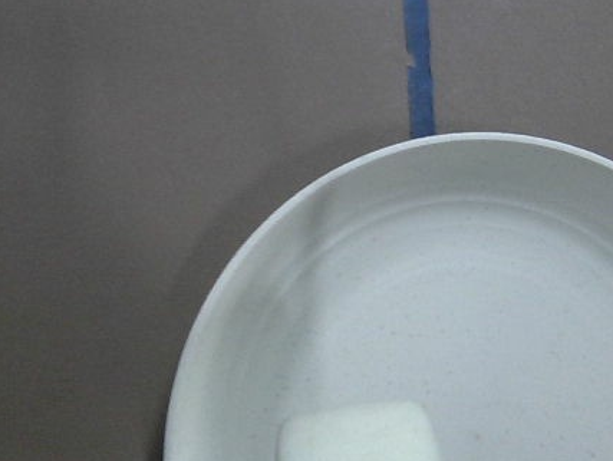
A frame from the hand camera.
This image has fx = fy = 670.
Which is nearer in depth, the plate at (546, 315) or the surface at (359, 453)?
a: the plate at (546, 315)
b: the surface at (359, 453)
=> b
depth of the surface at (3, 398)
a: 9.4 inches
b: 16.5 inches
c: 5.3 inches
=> a
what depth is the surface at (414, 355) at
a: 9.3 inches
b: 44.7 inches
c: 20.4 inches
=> a
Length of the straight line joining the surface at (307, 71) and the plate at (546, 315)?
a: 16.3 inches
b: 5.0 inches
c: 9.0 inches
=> b
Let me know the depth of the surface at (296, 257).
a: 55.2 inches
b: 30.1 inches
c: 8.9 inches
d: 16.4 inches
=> c
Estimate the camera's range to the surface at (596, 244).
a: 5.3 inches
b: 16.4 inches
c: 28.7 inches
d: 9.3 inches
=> d
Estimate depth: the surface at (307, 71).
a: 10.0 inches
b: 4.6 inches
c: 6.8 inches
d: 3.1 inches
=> a
